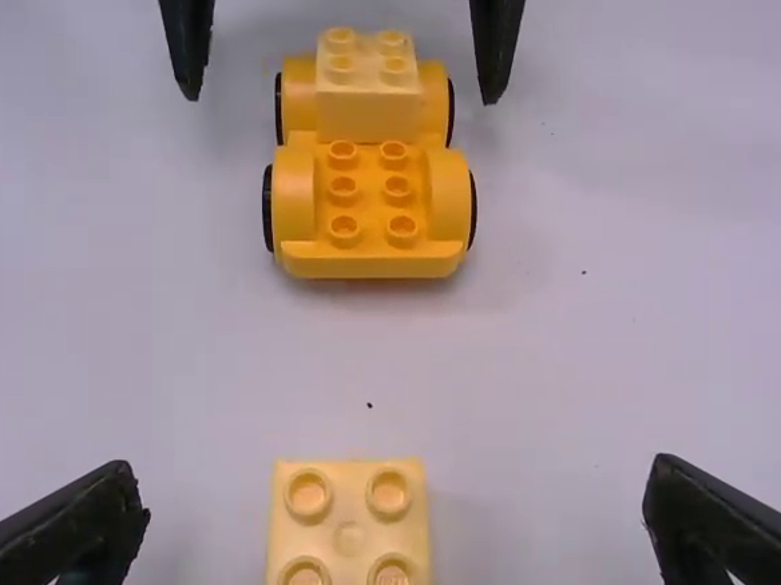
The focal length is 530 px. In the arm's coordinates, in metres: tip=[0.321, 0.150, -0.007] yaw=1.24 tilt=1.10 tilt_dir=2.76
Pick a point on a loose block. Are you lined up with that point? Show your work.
Loose block: pixel (348, 537)
Going straight down, the gripper lands at: (388, 505)
Gap right in the image ≈ -0.008 m
Gap up in the image ≈ -0.006 m
Image right, in the arm's axes = (cos(yaw), sin(yaw)) = (cos(1.24), sin(1.24)) = (0.325, 0.946)
Image up, in the arm's axes = (-sin(yaw), cos(yaw)) = (-0.946, 0.325)
Move = gap right * image right + gap up * image up = -0.008 * (0.325, 0.946) + (-0.006) * (-0.946, 0.325) = (0.003, -0.010) m
New position = tip + move = (0.321, 0.150) + (0.003, -0.010) = (0.324, 0.140) m
Distance to move = sqrt(0.003^2 + (-0.010)^2) = 0.010 m
Lined up (within 0.02 m)? 0.010 < 0.02, so yes
